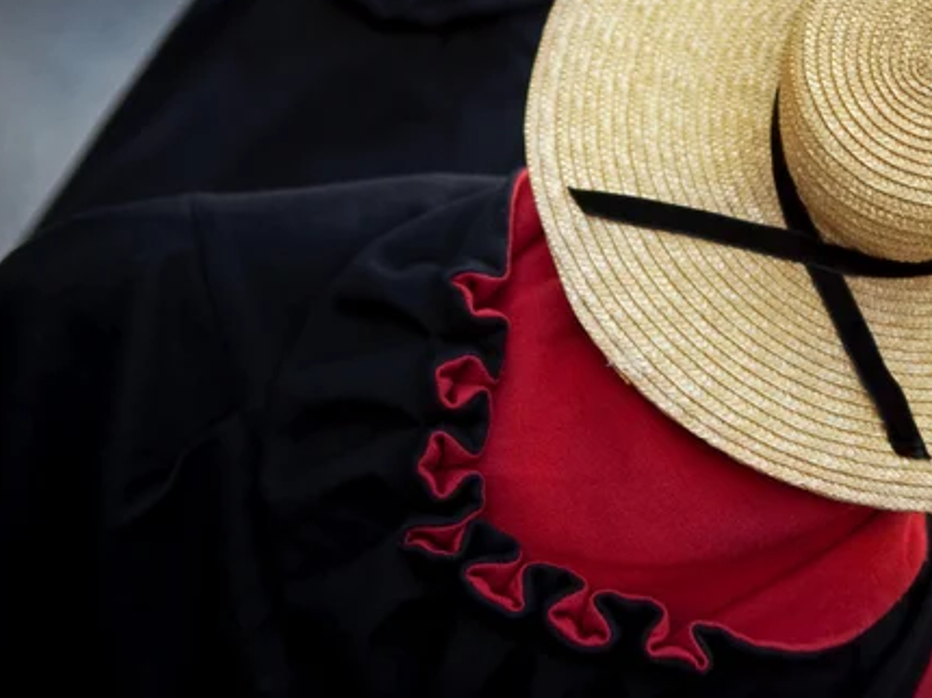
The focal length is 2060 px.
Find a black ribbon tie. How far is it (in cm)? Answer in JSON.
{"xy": [816, 265], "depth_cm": 103.1}
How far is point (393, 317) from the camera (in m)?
1.126
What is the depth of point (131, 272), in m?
1.139
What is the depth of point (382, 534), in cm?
110.5
